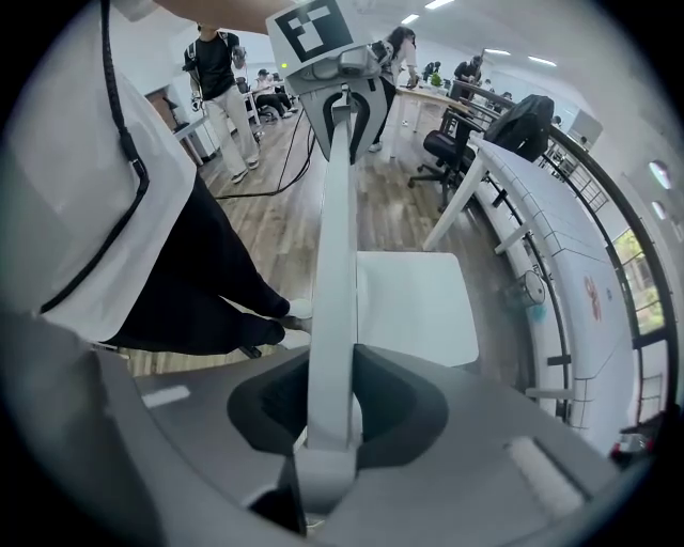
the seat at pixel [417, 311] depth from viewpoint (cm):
45.1
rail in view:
YES
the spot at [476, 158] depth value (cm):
47.5
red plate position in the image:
Not visible
